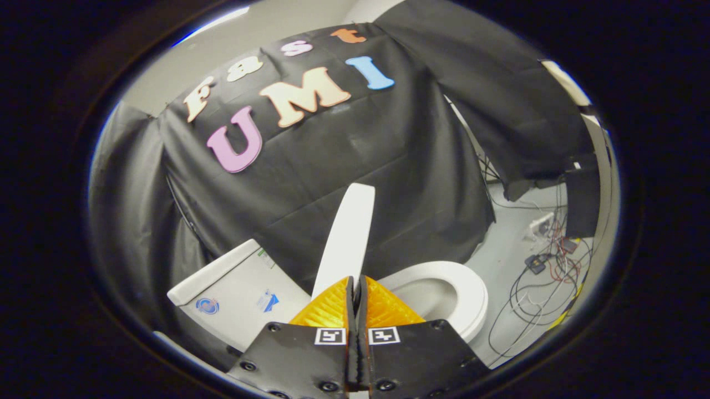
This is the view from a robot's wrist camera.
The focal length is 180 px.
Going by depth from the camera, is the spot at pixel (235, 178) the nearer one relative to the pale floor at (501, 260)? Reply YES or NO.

NO

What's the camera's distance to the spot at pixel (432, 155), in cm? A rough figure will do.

around 74 cm

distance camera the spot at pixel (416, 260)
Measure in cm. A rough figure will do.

around 79 cm

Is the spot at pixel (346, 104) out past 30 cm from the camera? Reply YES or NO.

YES

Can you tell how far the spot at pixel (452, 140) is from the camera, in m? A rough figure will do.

around 0.73 m

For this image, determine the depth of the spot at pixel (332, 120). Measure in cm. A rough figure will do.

around 66 cm

